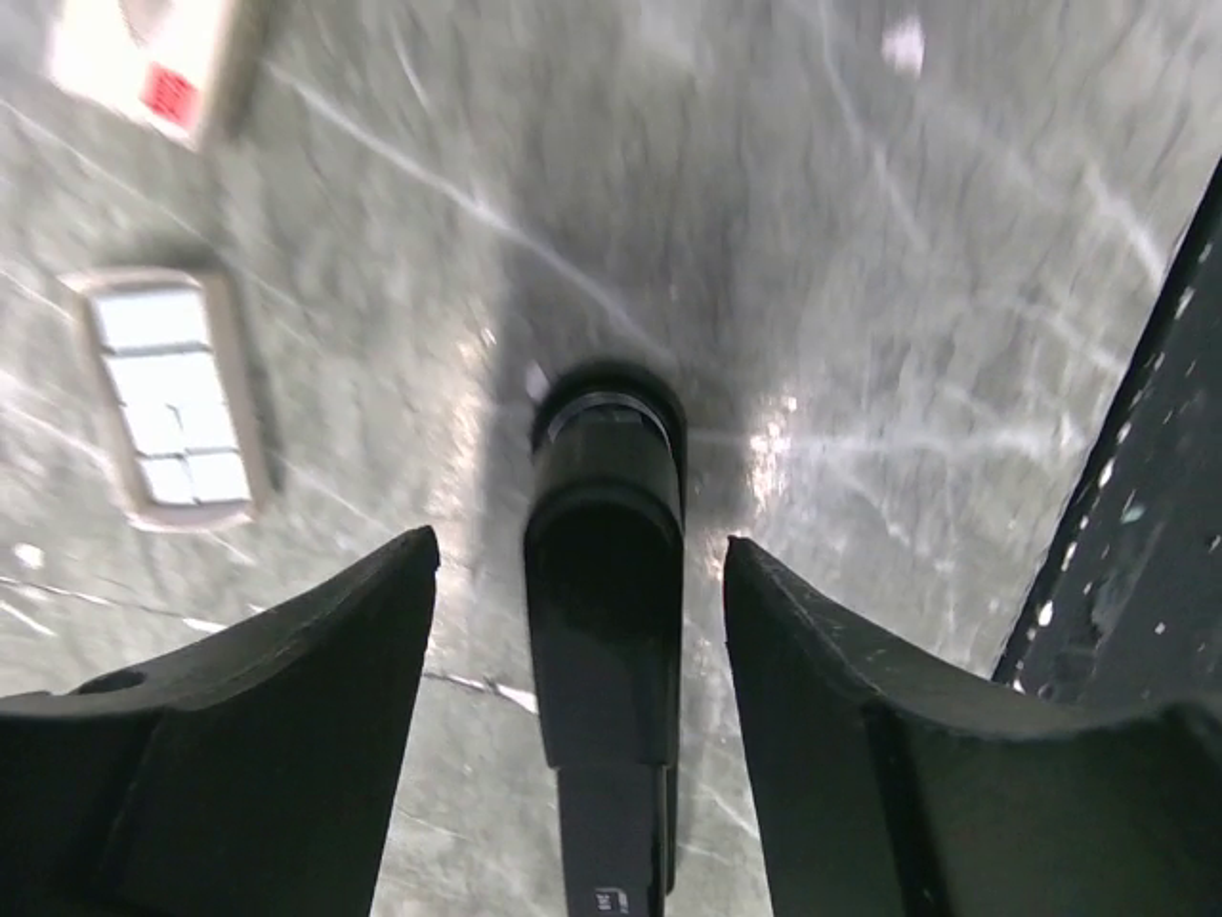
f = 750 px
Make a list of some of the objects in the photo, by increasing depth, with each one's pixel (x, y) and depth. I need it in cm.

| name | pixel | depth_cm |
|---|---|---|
| black cylindrical object | [604, 537] | 12.6 |
| white box | [182, 69] | 14.5 |

